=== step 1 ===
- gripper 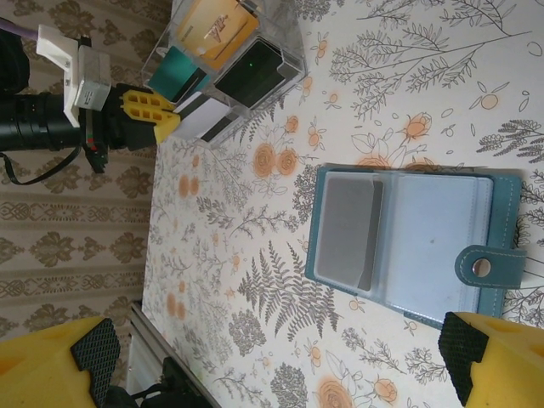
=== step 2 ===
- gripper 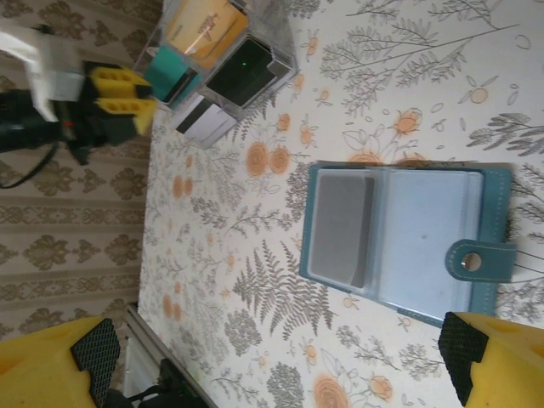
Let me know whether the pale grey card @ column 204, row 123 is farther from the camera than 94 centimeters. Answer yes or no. no
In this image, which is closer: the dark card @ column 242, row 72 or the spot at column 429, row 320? spot at column 429, row 320
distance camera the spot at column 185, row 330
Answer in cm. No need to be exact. 50
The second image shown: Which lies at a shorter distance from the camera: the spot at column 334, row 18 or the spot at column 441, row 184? spot at column 441, row 184
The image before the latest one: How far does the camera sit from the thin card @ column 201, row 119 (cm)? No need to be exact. 40
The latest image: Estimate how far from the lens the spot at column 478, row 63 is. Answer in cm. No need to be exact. 21
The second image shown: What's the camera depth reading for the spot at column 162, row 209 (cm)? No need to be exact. 59
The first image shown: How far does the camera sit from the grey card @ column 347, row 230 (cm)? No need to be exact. 27
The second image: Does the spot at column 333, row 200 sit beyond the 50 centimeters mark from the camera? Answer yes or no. no
